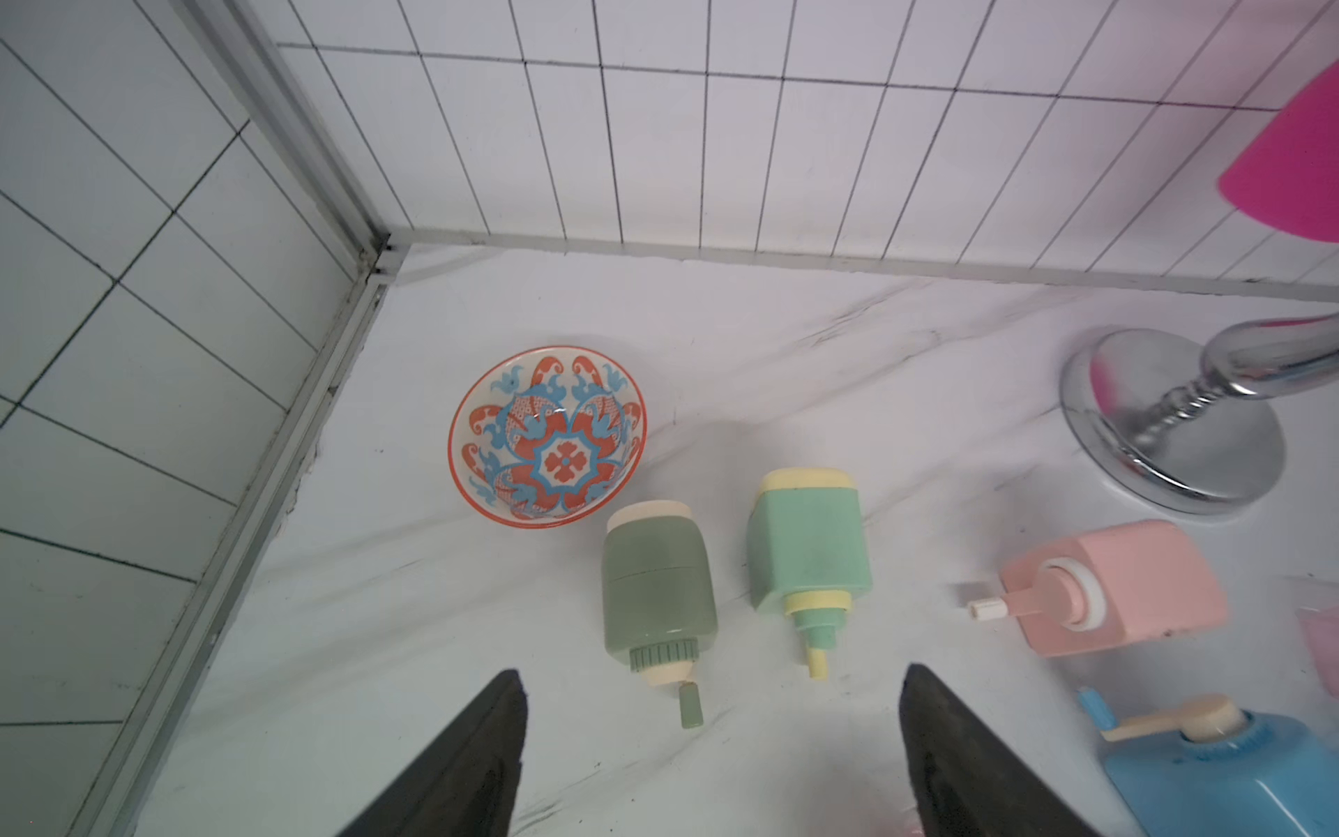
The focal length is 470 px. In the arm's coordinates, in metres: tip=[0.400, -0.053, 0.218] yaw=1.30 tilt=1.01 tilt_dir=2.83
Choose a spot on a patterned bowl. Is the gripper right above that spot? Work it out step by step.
Patterned bowl: pixel (546, 440)
Where the gripper would land: (672, 708)
Gap right in the image: about -0.093 m
Gap up in the image: about 0.154 m
Image right, in the arm's axes = (cos(yaw), sin(yaw)) = (cos(1.30), sin(1.30)) = (0.267, 0.964)
Image up, in the arm's axes = (-sin(yaw), cos(yaw)) = (-0.964, 0.267)
Move = gap right * image right + gap up * image up = -0.093 * (0.267, 0.964) + 0.154 * (-0.964, 0.267) = (-0.173, -0.049) m
New position = tip + move = (0.400, -0.053) + (-0.173, -0.049) = (0.227, -0.102) m
Length of the move = sqrt((-0.173)^2 + (-0.049)^2) = 0.180 m
Lined up (within 0.02 m)? 0.180 >= 0.02, so no
